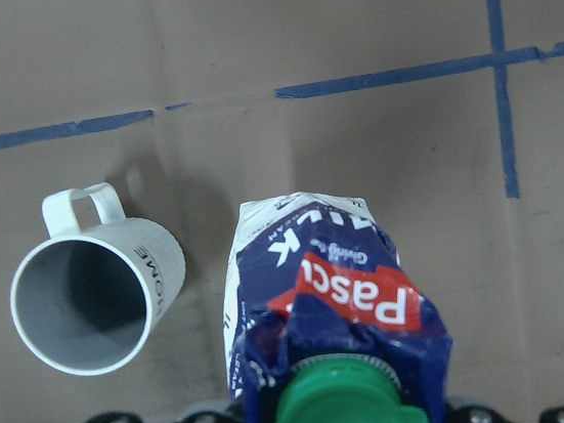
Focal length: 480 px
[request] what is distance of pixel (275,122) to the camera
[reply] ~0.355 m
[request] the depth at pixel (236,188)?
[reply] ~0.363 m
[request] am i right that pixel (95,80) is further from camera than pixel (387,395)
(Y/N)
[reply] Y
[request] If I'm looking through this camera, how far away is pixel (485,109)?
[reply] ~0.349 m
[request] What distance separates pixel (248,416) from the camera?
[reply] ~0.114 m
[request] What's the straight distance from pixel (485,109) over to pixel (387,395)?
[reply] ~0.295 m
